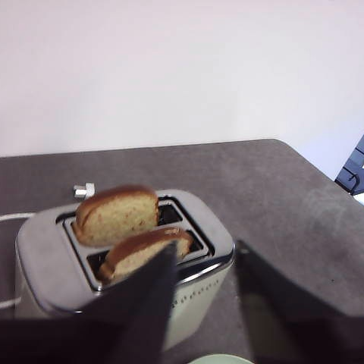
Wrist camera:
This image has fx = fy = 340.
By how much, and which way, is the toaster @ (50, 259) off to the side of the gripper? Roughly is fine.
left 16 centimeters

Which way should the end effector shift to line up with the bread @ (115, 215), left or right?
left

Along the approach axis only, how far from the fingertips to the toaster @ (50, 259)? Roughly is fine.
~20 centimeters

